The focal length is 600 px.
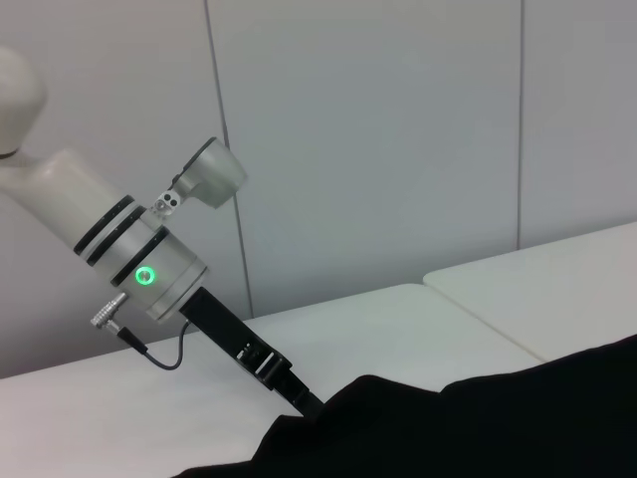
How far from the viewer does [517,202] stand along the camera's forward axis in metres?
0.867

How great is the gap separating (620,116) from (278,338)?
58.3cm

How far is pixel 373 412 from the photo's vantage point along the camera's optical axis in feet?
1.676

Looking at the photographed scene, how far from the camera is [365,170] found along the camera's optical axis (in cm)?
79.1

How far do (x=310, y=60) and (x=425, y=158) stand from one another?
0.203 metres

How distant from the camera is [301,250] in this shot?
80.5 cm

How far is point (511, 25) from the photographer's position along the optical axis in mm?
777

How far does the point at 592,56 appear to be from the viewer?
82.1 centimetres

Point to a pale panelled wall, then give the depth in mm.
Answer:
(398,149), 793 mm

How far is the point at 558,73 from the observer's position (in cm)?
81.6

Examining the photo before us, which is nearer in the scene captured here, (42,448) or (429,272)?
(42,448)

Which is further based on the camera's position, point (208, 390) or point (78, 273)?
point (78, 273)

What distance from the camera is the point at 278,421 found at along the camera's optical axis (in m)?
0.515

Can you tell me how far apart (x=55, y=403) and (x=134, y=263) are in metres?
0.249

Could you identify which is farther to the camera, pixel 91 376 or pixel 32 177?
pixel 91 376

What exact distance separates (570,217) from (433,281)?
26.5cm

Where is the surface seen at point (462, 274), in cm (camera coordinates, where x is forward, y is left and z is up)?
(80.0, -18.3, -4.4)

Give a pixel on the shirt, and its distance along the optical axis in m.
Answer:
(479,418), 0.493 m

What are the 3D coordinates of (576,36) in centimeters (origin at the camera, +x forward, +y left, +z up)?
(80.5, -33.3, 27.0)
